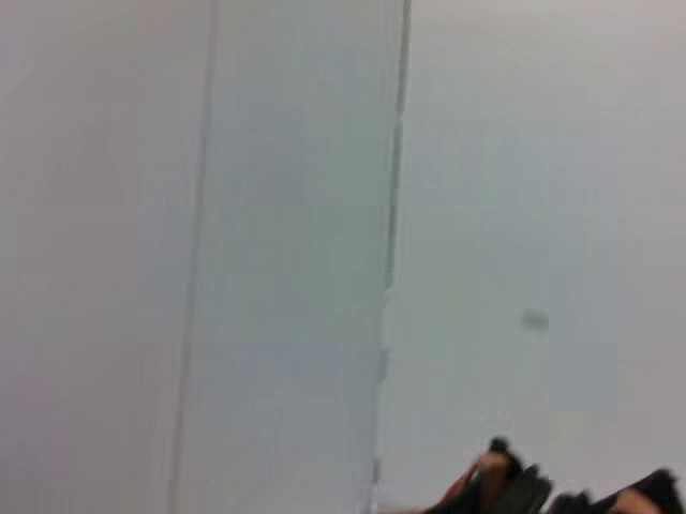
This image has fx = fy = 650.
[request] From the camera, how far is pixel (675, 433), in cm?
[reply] 73.1 cm.
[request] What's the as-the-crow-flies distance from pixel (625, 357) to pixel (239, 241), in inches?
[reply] 18.5 in.
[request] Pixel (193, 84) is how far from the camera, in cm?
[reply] 54.6 cm.
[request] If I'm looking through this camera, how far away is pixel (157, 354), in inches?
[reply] 20.3 in.
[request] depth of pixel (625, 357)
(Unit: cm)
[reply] 76.1 cm.
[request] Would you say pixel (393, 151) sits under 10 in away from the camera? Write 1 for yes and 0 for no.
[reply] 0
